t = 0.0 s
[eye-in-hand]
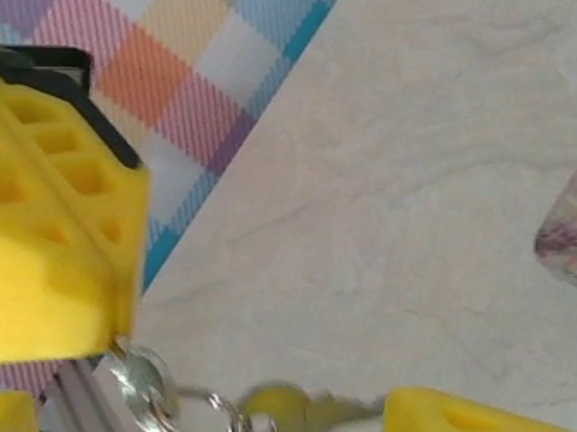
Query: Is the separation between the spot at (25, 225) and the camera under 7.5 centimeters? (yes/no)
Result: no
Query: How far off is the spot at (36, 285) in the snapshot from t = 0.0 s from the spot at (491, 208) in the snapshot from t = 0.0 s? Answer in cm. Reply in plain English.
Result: The actual distance between the spot at (491, 208) in the snapshot from t = 0.0 s and the spot at (36, 285) in the snapshot from t = 0.0 s is close to 40.6 centimeters.
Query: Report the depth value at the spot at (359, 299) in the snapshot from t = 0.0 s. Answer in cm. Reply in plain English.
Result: The estimated depth of the spot at (359, 299) in the snapshot from t = 0.0 s from the camera is 51.3 centimeters.
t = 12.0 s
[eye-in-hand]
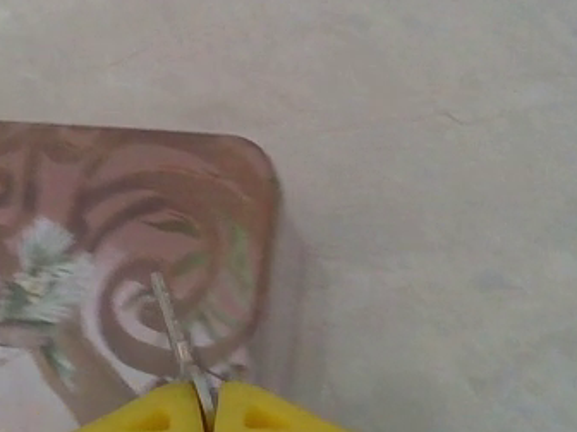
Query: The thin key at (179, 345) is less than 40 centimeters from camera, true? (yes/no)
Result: yes
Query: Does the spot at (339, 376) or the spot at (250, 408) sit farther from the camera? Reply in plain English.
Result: Of the spot at (339, 376) and the spot at (250, 408), the one farther from the camera is the spot at (339, 376).
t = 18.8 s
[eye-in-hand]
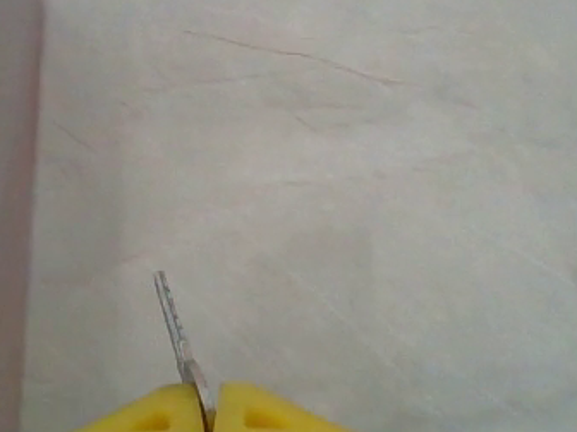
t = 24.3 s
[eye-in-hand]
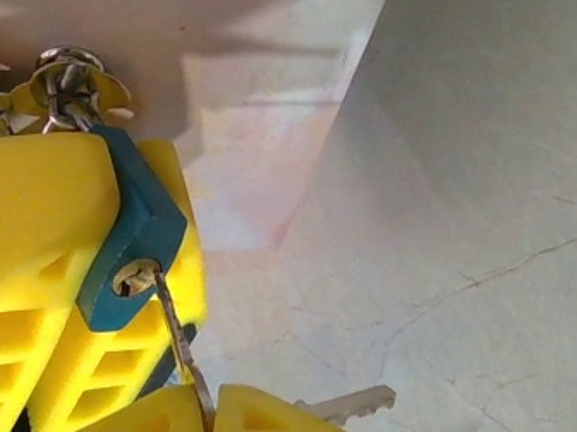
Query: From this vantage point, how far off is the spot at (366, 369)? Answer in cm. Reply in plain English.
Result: From where the picture was taken, the spot at (366, 369) is about 28.0 centimeters away.
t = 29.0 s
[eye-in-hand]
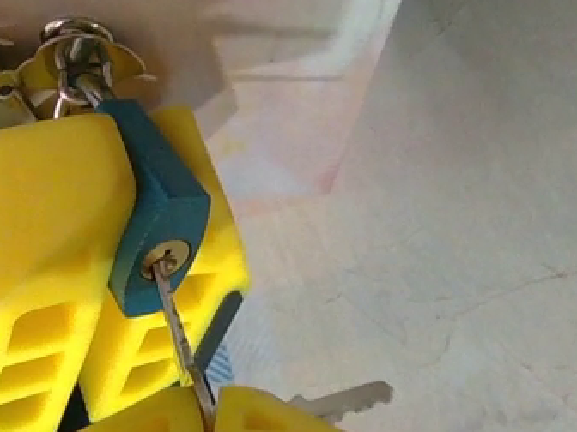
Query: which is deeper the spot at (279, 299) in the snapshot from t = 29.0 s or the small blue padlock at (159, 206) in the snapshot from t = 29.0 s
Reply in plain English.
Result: Between the small blue padlock at (159, 206) in the snapshot from t = 29.0 s and the spot at (279, 299) in the snapshot from t = 29.0 s, the one that lies farther from the camera is the spot at (279, 299) in the snapshot from t = 29.0 s.
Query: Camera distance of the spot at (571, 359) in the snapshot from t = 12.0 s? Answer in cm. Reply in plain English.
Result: The distance between the lens and the spot at (571, 359) in the snapshot from t = 12.0 s is 22.9 centimeters.
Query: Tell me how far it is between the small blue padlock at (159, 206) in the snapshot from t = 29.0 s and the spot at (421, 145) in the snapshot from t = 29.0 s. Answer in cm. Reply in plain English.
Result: The segment joining the small blue padlock at (159, 206) in the snapshot from t = 29.0 s and the spot at (421, 145) in the snapshot from t = 29.0 s has a length of 17.0 centimeters.
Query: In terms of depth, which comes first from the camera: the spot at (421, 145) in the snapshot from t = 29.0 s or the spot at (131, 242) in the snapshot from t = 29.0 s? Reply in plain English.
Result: In the comparison between the spot at (421, 145) in the snapshot from t = 29.0 s and the spot at (131, 242) in the snapshot from t = 29.0 s, the closer to the camera is the spot at (131, 242) in the snapshot from t = 29.0 s.
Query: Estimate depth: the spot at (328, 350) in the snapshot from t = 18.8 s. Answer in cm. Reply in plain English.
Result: Measured from the camera, the spot at (328, 350) in the snapshot from t = 18.8 s is 16.6 centimeters away.
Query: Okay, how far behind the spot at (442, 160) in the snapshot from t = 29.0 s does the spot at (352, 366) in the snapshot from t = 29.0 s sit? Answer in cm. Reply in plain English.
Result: The distance from the camera to the spot at (352, 366) in the snapshot from t = 29.0 s exceeds that to the spot at (442, 160) in the snapshot from t = 29.0 s by 13.0 centimeters.
